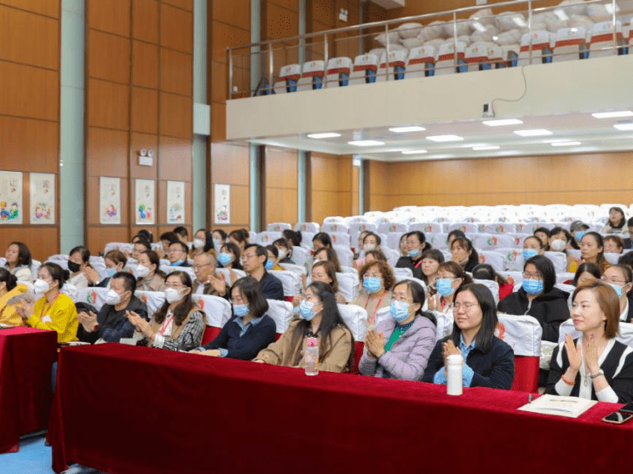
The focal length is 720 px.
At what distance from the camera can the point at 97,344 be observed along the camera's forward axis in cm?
452

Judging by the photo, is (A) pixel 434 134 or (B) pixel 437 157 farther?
(B) pixel 437 157

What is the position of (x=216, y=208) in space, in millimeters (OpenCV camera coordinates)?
(-2283, -665, 16394)

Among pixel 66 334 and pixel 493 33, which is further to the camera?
pixel 493 33

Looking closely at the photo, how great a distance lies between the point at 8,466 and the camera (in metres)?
4.46

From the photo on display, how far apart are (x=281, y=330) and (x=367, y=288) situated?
0.83m

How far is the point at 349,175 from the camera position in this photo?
2118 cm

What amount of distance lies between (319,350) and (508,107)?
30.5 feet

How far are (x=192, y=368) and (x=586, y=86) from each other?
10.0 metres

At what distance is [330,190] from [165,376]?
671 inches

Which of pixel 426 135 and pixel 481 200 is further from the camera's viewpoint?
pixel 481 200

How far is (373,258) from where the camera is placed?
7.01 meters

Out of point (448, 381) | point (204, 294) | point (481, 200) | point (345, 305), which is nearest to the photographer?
point (448, 381)

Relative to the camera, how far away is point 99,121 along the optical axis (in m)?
13.8

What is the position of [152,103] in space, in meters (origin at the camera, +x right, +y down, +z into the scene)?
(-3.40, -2.78, 14.84)

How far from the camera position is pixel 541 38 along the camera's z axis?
12.2m

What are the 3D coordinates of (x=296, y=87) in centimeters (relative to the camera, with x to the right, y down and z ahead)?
(-43, -316, 1506)

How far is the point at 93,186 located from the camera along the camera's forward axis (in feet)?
44.7

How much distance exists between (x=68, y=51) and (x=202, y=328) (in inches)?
387

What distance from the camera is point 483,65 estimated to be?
505 inches

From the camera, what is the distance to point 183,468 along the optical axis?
12.3ft

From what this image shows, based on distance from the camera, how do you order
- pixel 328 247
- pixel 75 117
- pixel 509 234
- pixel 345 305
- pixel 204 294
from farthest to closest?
pixel 75 117 > pixel 509 234 > pixel 328 247 > pixel 204 294 > pixel 345 305

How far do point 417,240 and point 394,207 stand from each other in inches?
584
